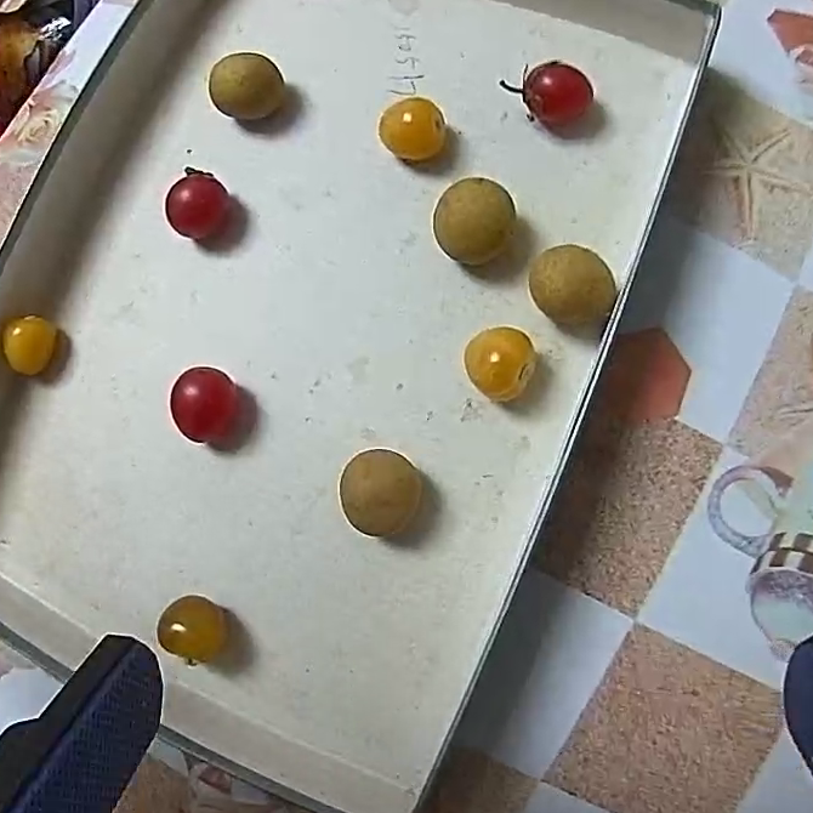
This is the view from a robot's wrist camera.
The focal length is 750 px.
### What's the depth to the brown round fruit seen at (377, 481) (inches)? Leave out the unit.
8.6

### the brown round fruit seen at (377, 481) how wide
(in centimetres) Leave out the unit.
2.5

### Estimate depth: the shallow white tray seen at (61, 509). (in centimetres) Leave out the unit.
24.3

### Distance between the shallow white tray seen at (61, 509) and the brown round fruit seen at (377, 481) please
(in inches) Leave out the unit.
5.0

